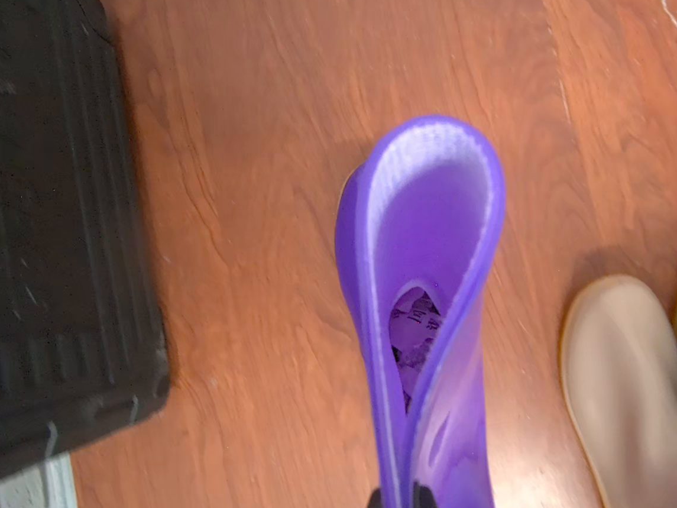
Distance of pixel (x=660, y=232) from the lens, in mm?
294 millimeters
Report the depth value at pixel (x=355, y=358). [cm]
35.5 centimeters
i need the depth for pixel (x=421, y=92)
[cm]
35.8 centimeters
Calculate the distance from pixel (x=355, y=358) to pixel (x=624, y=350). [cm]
21.6 centimeters
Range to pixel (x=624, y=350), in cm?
25.9 centimeters
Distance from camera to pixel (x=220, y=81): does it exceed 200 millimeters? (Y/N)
Y
